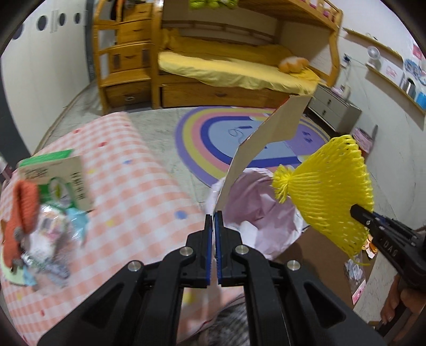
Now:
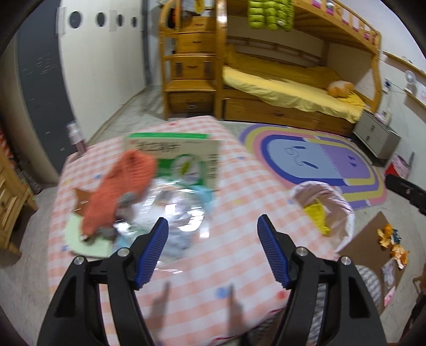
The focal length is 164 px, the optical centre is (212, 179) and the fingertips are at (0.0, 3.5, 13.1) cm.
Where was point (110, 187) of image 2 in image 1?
[12, 221]
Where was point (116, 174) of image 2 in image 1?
[13, 208]
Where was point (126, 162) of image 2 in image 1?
[16, 195]
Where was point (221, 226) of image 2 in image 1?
[93, 255]
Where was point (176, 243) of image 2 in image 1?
[58, 273]
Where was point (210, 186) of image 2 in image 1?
[83, 208]
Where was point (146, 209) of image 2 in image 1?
[36, 238]
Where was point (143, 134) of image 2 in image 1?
[30, 159]
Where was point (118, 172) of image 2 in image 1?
[13, 205]
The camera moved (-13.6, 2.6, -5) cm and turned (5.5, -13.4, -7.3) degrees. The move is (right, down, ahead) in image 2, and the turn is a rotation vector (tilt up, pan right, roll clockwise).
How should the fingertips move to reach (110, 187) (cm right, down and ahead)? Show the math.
In image 1: (12, 221)
Lens distortion: too large to triangulate
Depth by eye ≈ 19.9 cm
Right of the camera ≈ -14.4 cm
Down from the camera ≈ 1.1 cm
From the fingertips = (right, down, depth) - fingertips = (-14.4, 1.1, 19.9) - (0.0, 3.5, 13.1) = (-14.4, -2.4, 6.8) cm
Between the fingers? no
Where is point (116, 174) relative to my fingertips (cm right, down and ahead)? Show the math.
In image 1: (13, 208)
Lens distortion: too large to triangulate
Depth by eye ≈ 20.9 cm
Right of the camera ≈ -13.8 cm
Down from the camera ≈ -0.7 cm
From the fingertips = (right, down, depth) - fingertips = (-13.8, -0.7, 20.9) - (0.0, 3.5, 13.1) = (-13.8, -4.2, 7.8) cm
Between the fingers? no
